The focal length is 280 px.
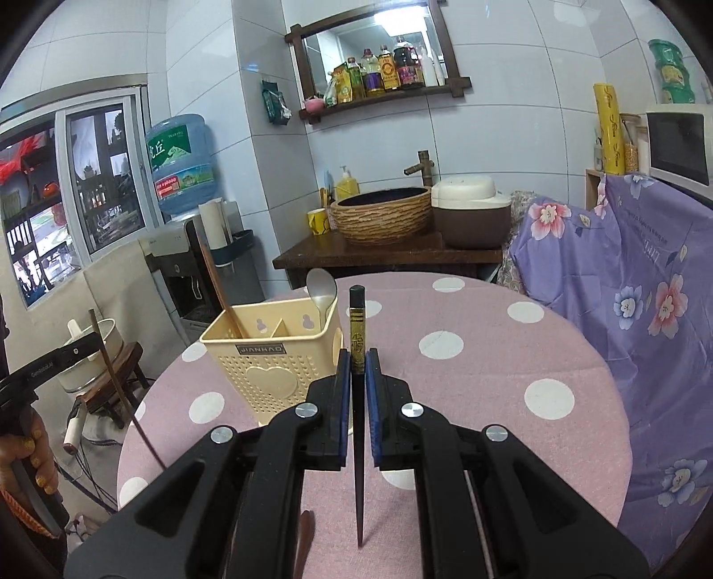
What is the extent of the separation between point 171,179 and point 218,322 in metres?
0.84

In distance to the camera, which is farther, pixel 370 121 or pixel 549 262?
pixel 370 121

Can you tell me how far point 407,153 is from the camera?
1.08 m

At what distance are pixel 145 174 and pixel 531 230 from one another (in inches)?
59.45

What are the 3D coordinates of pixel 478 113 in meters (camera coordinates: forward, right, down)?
(0.886, 0.502, -0.719)

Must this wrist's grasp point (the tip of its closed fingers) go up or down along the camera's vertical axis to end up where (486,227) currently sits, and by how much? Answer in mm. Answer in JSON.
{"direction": "up", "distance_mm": 197}

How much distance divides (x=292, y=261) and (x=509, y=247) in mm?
727

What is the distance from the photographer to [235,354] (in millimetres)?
248

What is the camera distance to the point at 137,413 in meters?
0.35

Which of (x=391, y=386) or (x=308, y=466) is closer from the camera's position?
(x=308, y=466)

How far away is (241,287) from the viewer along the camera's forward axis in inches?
41.96

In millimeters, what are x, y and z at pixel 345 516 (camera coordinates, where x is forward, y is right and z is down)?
(198, -12, 223)

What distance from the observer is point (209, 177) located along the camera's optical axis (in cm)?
89.7

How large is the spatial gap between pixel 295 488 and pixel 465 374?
0.35 meters

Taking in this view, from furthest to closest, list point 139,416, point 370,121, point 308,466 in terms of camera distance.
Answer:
point 370,121 > point 139,416 > point 308,466

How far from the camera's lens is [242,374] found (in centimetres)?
26.3

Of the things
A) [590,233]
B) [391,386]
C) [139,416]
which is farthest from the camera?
[590,233]

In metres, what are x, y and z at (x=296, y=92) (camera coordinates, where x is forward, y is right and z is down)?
(1.068, -0.295, -0.953)

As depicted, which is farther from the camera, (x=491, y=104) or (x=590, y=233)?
(x=491, y=104)

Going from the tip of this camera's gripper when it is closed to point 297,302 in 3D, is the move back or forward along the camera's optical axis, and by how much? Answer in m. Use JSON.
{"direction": "forward", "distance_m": 0.164}

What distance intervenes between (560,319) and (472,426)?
272mm

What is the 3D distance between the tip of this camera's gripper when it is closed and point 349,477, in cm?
20.1

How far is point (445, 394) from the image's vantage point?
1.054 ft

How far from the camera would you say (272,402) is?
0.28 meters

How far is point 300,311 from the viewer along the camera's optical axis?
0.30 metres

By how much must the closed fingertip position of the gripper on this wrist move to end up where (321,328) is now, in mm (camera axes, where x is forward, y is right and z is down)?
(160, -39, 8)

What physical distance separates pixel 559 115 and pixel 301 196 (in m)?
1.22
